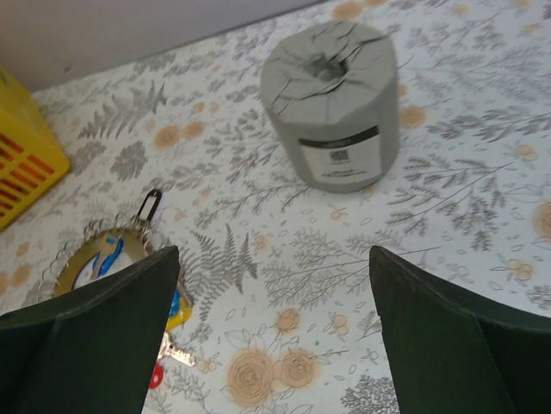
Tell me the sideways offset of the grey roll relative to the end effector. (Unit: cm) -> right: 4.5
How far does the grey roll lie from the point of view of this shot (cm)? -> 24.4
